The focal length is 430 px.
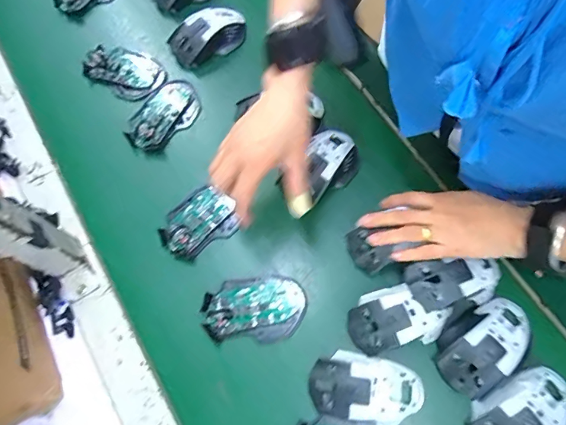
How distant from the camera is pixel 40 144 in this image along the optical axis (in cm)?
59.1

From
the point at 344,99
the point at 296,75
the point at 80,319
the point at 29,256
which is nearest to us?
the point at 296,75

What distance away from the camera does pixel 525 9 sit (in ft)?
0.753

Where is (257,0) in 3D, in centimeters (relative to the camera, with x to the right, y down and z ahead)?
(-5.6, -47.1, 96.3)

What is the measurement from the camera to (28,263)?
0.463m

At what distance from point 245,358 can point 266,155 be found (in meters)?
0.229

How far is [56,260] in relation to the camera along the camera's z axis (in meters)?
0.487

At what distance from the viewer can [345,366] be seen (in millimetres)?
444

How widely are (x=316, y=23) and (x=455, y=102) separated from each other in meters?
0.165

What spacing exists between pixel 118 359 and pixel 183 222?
16.9cm

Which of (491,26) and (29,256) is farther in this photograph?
(29,256)

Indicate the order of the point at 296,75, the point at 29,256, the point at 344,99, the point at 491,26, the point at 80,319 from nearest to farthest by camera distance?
1. the point at 491,26
2. the point at 296,75
3. the point at 29,256
4. the point at 80,319
5. the point at 344,99

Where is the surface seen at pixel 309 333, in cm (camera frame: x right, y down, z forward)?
(3.0, 13.9, 49.4)

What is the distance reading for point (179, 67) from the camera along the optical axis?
624 mm

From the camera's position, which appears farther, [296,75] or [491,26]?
[296,75]

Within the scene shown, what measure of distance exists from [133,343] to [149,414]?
78 millimetres

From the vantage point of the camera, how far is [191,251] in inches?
20.59

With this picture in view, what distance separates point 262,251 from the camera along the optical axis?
554mm

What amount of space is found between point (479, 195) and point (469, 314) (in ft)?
0.433

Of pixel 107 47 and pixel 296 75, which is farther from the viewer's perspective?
pixel 107 47

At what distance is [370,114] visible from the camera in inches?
23.47

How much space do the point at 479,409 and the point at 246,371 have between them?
24.5 cm

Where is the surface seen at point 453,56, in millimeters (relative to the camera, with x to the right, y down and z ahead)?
(114, -105, 285)
